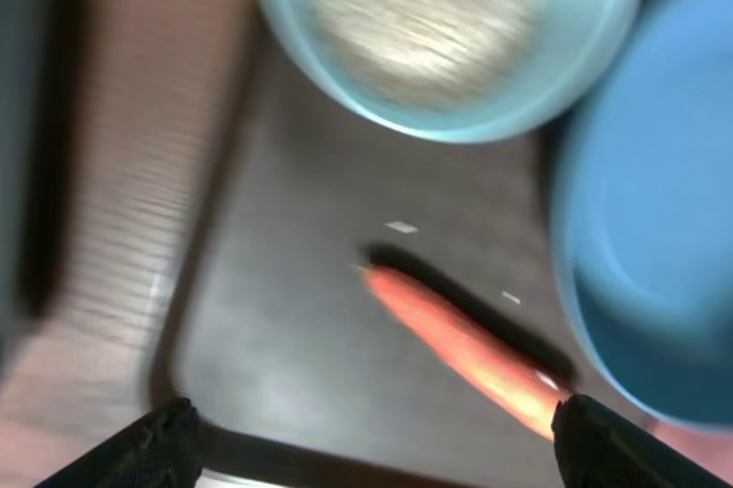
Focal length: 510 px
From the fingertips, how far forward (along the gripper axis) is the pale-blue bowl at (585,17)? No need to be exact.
Approximately 0.12 meters

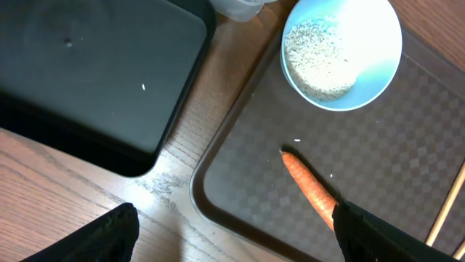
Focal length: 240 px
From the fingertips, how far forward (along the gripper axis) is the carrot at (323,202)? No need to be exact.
Approximately 0.14 meters

